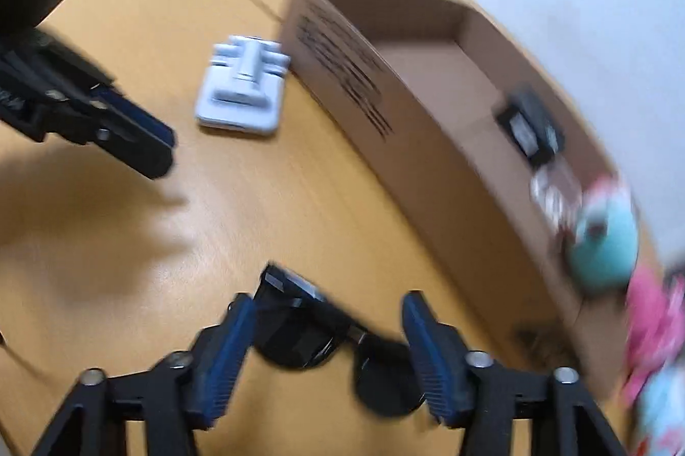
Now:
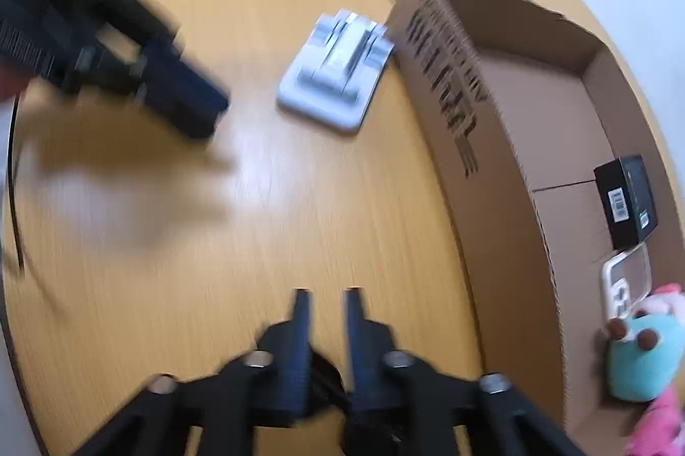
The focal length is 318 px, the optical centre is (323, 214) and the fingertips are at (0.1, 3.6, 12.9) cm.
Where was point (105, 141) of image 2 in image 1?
[49, 198]
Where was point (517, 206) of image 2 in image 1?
[440, 151]
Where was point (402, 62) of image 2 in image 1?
[296, 65]
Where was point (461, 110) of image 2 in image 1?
[365, 87]
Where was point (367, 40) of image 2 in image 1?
[264, 52]
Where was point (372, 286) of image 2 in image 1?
[337, 264]
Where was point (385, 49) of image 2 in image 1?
[280, 57]
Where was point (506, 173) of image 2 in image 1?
[420, 126]
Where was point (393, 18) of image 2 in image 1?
[282, 28]
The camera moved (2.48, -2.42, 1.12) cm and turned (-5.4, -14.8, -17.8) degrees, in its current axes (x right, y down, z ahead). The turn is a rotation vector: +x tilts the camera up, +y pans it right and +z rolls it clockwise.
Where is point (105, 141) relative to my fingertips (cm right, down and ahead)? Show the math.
Same point in image 1: (49, 198)
Lens distortion: too large to triangulate
Estimated depth ≈ 18.7 cm
Right of the camera ≈ -15.9 cm
Down from the camera ≈ -5.4 cm
From the fingertips = (right, down, depth) − fingertips = (-15.9, -5.4, 18.7) − (0.1, 3.6, 12.9) = (-16.0, -9.0, 5.8) cm
Would closing now pinch that exact spot? no
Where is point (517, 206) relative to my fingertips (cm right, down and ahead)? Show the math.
Same point in image 1: (440, 151)
Lens distortion: too large to triangulate
Estimated depth ≈ 15.0 cm
Right of the camera ≈ 10.6 cm
Down from the camera ≈ -0.5 cm
From the fingertips = (right, down, depth) − fingertips = (10.6, -0.5, 15.0) − (0.1, 3.6, 12.9) = (10.5, -4.1, 2.1) cm
Would closing now pinch that exact spot? no
